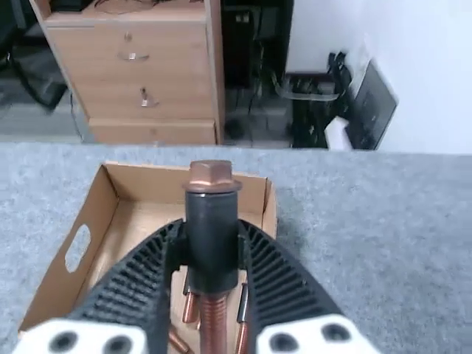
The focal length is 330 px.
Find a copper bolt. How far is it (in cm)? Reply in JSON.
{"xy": [212, 175], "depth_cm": 11.8}
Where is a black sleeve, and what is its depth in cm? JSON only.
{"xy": [212, 217], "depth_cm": 11.8}
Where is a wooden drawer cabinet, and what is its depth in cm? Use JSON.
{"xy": [133, 66], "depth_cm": 100.2}
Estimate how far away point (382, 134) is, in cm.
97.1
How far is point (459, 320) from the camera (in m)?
0.31
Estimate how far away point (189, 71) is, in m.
1.00
